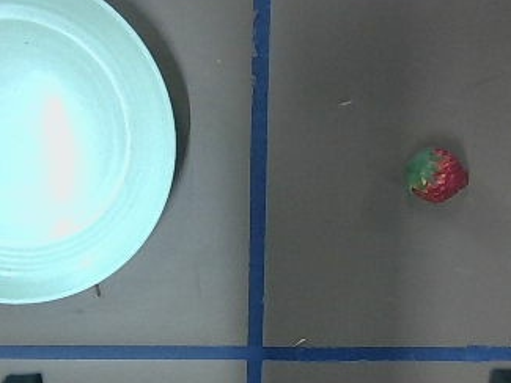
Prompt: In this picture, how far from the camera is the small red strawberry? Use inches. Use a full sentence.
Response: The depth of the small red strawberry is 16.4 inches.

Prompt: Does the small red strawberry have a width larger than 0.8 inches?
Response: Yes

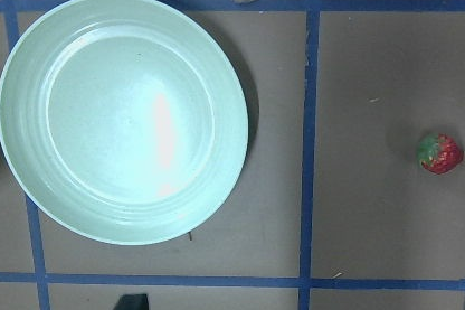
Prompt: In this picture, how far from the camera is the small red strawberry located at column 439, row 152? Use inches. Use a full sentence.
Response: The depth of the small red strawberry located at column 439, row 152 is 15.9 inches.

